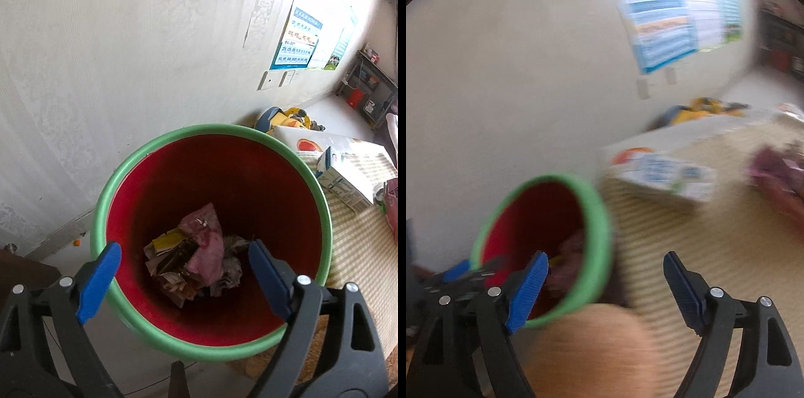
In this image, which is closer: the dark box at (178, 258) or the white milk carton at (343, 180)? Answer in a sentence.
The white milk carton is nearer the lens.
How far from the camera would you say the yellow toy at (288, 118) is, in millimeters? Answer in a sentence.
It's about 728 mm away.
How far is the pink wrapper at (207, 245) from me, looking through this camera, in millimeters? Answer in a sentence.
The camera is 296 mm from the pink wrapper at (207, 245).
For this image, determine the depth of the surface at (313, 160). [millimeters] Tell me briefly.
258 mm, roughly.
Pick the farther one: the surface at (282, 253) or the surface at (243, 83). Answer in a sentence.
That's the surface at (243, 83).
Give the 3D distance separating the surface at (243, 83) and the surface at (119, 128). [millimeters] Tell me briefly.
Around 414 mm, point to point.
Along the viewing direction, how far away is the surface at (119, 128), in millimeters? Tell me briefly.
Somewhere near 370 mm.
